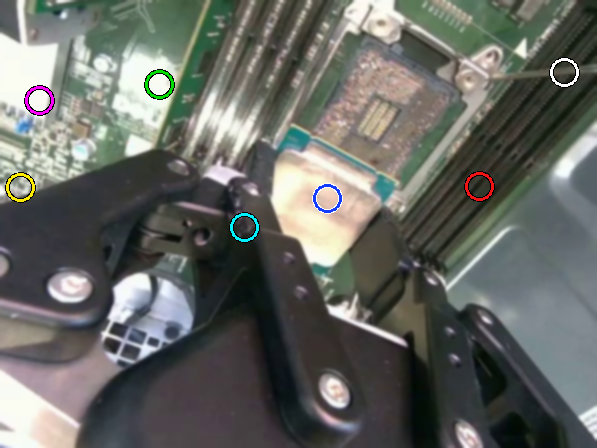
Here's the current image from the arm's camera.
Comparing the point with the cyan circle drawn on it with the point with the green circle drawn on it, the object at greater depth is the point with the green circle drawn on it.
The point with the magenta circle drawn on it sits 6.9 inches from the camera.
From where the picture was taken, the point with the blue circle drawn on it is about 5.7 inches away.
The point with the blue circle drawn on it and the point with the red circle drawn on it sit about 4.1 inches from each other.
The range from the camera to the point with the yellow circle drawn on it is 8.3 inches.
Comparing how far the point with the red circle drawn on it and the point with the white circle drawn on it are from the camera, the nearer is the point with the white circle drawn on it.
